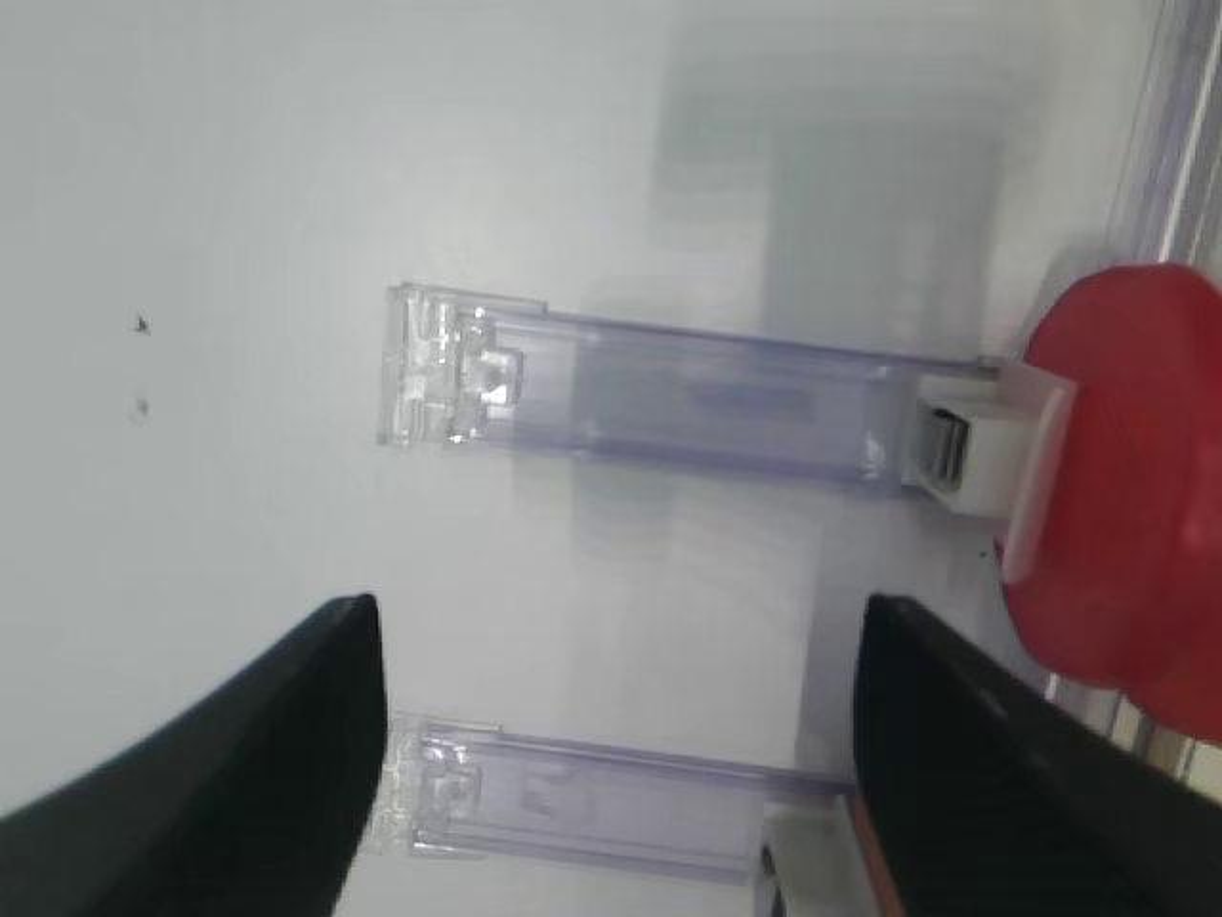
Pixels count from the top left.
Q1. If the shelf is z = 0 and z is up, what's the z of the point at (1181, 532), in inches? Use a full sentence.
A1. Relative to the shelf, the height of the point at (1181, 532) is 3.2 in.

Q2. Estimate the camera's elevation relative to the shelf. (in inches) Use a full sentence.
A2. The camera is 8.9 in above the shelf.

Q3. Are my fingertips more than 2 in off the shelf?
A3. Yes

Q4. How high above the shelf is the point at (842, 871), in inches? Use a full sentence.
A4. Relative to the shelf, the height of the point at (842, 871) is 1.2 in.

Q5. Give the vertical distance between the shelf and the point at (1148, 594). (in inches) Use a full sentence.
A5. Relative to the shelf, the height of the point at (1148, 594) is 3.1 in.

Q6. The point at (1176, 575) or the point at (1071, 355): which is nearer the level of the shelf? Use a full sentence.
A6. The one that's lower is the point at (1071, 355).

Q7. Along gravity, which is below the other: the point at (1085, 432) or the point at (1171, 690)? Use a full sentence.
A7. The one that's lower is the point at (1085, 432).

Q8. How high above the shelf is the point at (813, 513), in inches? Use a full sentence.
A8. Measured up from the shelf, the point at (813, 513) is at 0.0 in.

